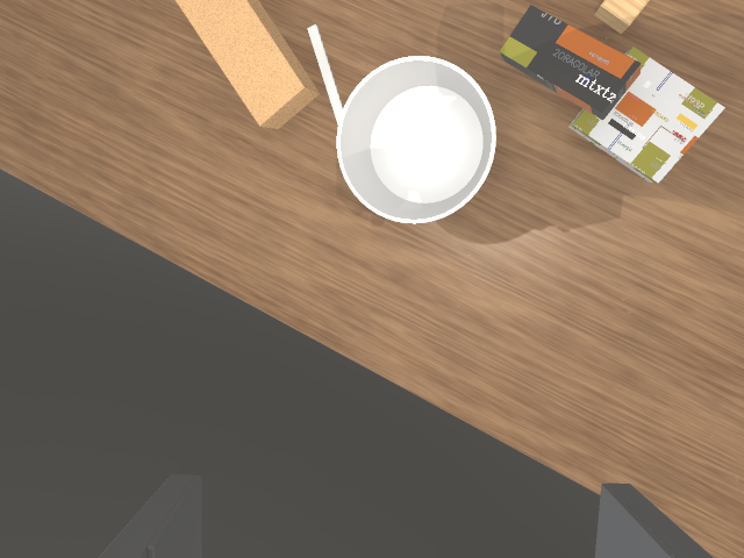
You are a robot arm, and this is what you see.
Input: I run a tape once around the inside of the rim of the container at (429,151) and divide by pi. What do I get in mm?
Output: 130
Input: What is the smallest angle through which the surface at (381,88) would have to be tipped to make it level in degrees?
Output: 83
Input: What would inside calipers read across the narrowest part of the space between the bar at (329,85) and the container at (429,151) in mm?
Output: 19
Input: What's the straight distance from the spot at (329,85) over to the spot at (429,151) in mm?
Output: 123
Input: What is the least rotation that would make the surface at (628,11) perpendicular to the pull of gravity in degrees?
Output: 0
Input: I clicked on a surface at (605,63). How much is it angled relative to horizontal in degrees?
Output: 17
